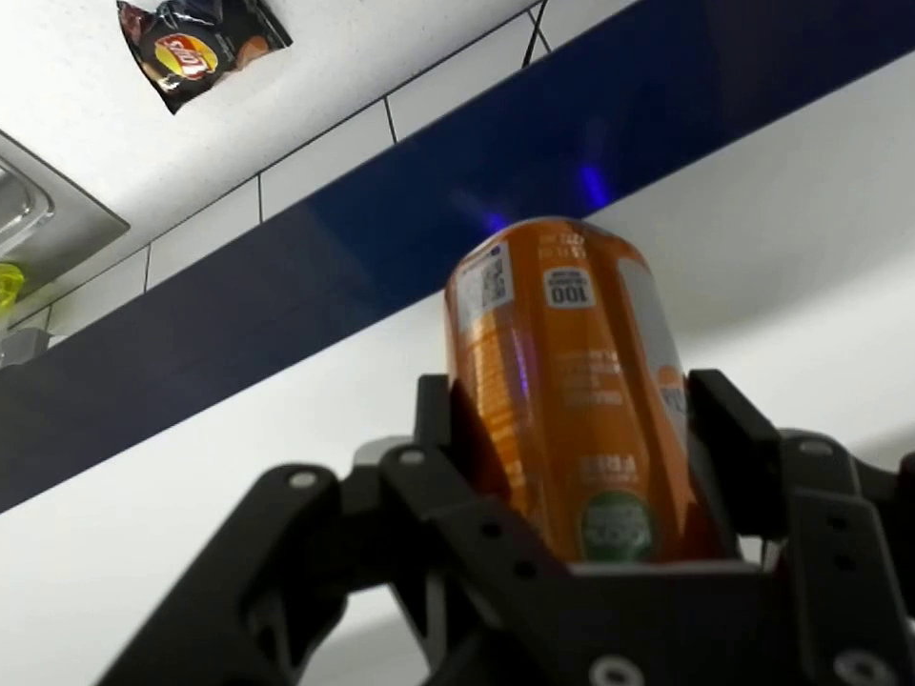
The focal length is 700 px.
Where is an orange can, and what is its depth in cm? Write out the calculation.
Pixel: (579, 315)
Endpoints: (464, 424), (681, 375)
Size in pixels = sqrt((681 - 464)**2 + (424 - 375)**2) = 222 px
Actual size ~ 4.8 cm
Depth = focal length * actual size / size in pixels = 700 * 4.8 / 222 = 15.1 cm
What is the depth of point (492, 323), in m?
0.155
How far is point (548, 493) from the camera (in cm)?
12.7
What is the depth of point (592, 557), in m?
0.118
